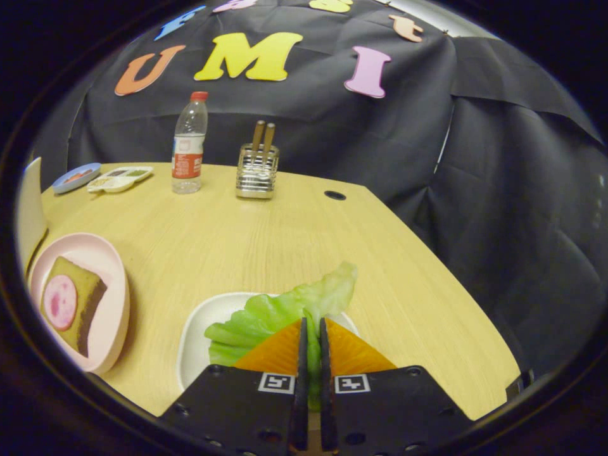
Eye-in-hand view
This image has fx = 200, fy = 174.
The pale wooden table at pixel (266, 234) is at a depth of 31.0 cm.
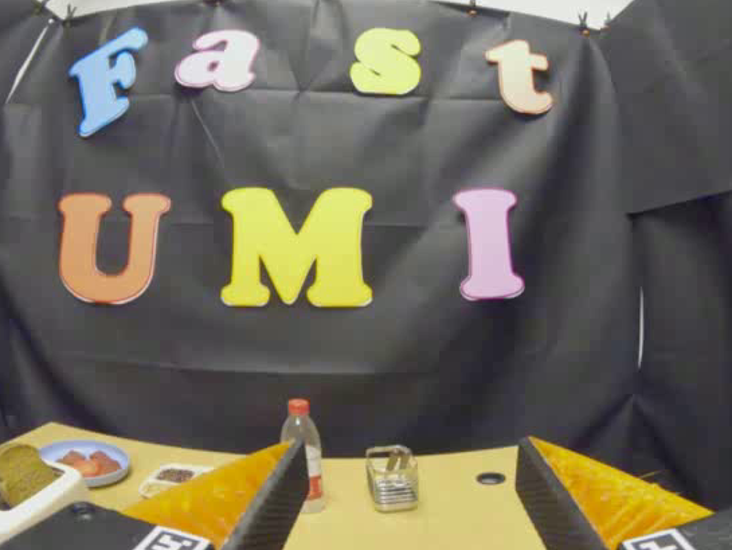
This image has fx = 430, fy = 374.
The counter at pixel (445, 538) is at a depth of 51.6 cm.
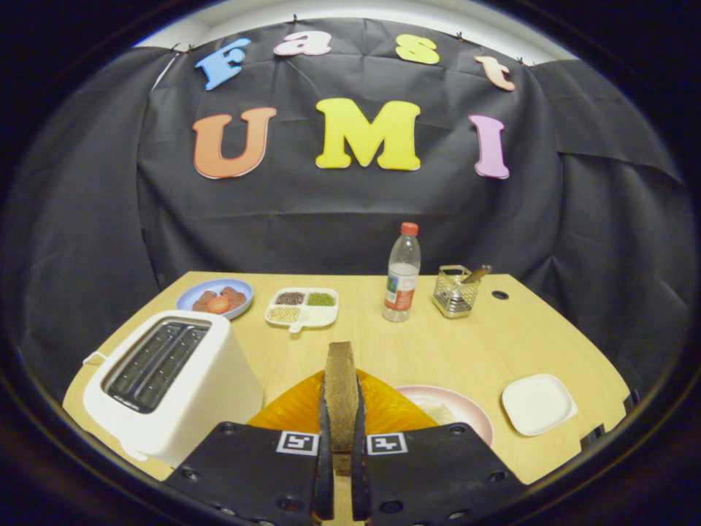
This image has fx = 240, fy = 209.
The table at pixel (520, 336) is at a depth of 40.4 cm.
